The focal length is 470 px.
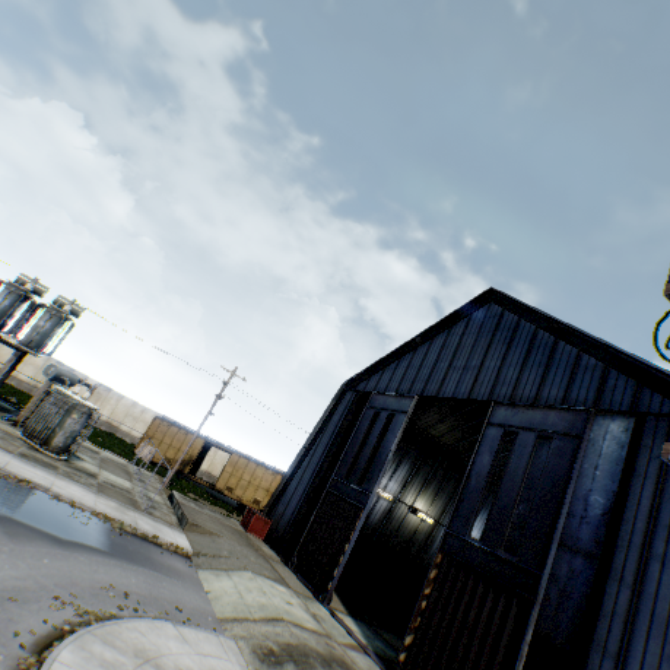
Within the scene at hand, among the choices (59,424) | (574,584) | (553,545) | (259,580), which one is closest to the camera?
(574,584)

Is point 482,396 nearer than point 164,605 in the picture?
No

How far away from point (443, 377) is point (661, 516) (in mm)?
12326

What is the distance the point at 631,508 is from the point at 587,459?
6.77 ft

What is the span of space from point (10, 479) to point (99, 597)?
27.2ft

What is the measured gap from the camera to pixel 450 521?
18.3 meters

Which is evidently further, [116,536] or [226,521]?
[226,521]

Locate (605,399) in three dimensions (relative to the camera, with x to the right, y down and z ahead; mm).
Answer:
(9176, 2152, 15669)

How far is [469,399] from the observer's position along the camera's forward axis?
70.1 feet

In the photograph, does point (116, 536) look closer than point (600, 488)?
No

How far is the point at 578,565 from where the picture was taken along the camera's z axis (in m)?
13.6

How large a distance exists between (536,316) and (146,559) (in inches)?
728

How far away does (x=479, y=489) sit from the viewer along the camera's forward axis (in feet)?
58.9

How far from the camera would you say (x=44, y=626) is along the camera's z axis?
10509 mm

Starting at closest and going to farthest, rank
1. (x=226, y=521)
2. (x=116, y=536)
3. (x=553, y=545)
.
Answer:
1. (x=553, y=545)
2. (x=116, y=536)
3. (x=226, y=521)

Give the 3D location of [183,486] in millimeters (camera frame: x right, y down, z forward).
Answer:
(-11558, 11556, 37304)

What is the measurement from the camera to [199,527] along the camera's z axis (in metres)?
24.4

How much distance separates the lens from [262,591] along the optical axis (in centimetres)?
1884

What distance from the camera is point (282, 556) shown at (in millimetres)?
27635

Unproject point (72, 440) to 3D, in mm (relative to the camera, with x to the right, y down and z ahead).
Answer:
(-13424, 5322, 24979)

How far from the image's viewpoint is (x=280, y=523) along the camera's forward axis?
3003 centimetres

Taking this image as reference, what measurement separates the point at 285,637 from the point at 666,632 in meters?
10.6

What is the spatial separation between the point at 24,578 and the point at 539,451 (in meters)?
15.6
